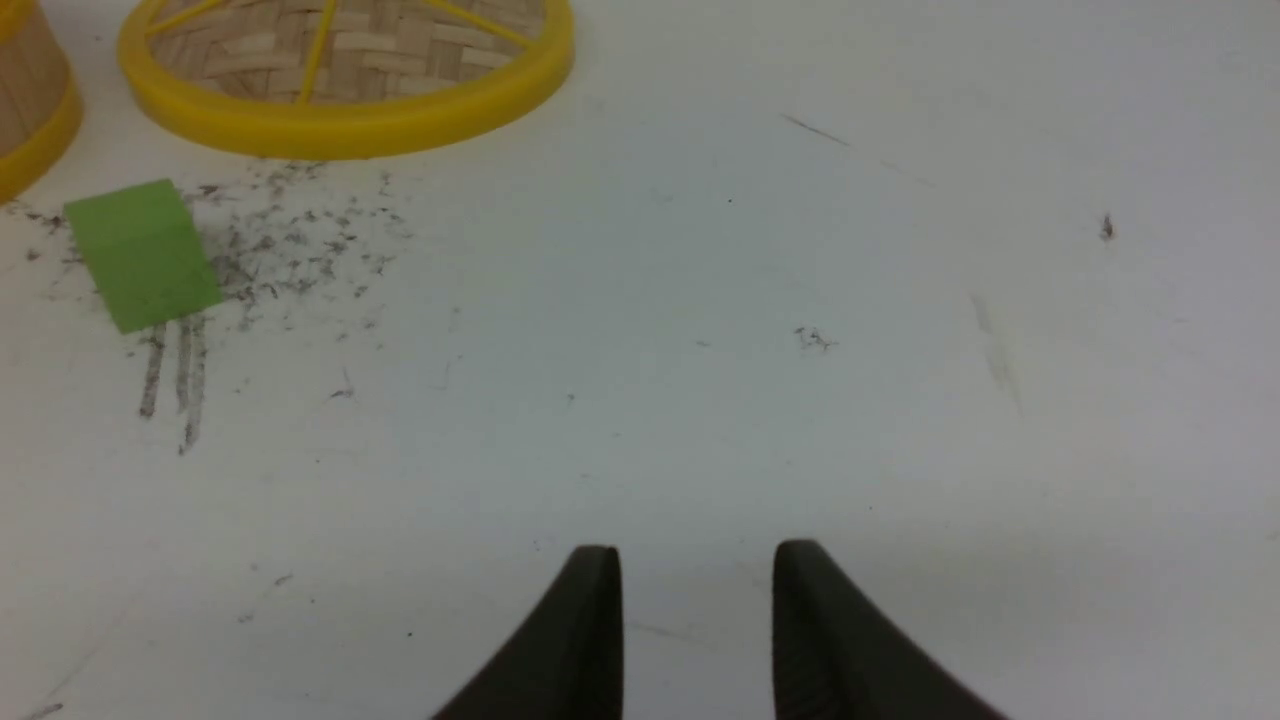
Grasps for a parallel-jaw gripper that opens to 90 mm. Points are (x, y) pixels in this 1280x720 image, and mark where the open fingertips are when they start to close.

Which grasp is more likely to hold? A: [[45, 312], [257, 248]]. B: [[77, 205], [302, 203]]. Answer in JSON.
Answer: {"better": "A", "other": "misses"}

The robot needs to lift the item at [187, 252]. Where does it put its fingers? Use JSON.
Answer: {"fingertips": [[65, 302], [237, 250]]}

